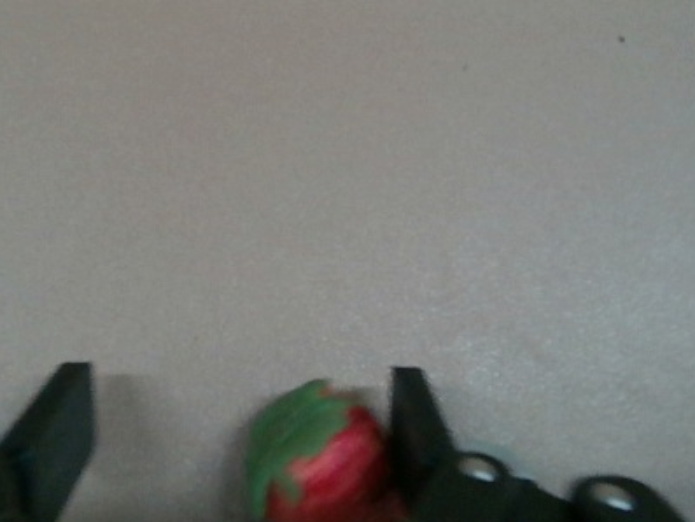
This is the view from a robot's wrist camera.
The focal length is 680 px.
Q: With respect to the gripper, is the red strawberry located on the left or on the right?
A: right
